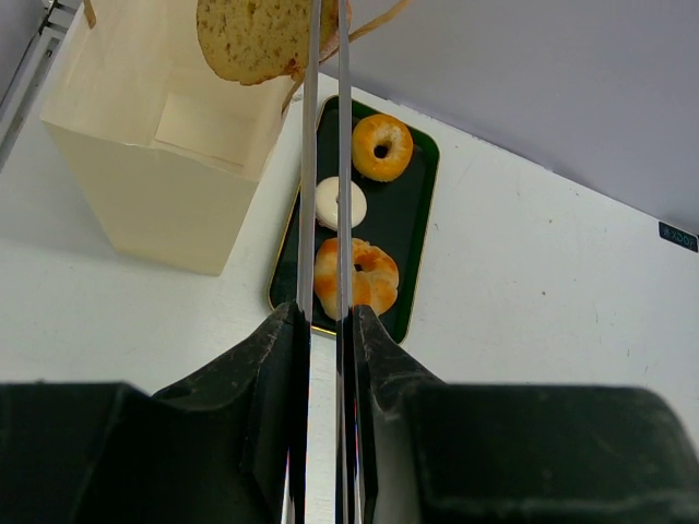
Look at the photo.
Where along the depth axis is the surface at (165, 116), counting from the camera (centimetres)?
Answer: 49.9 centimetres
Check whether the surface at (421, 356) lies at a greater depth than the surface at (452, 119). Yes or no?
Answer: No
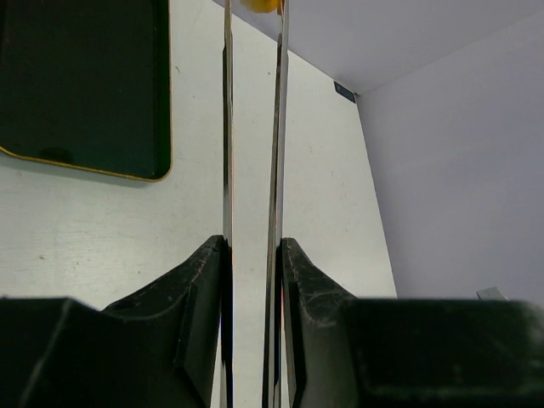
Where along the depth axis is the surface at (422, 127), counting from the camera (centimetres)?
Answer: 85.1 centimetres
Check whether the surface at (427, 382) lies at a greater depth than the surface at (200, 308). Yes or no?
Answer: No
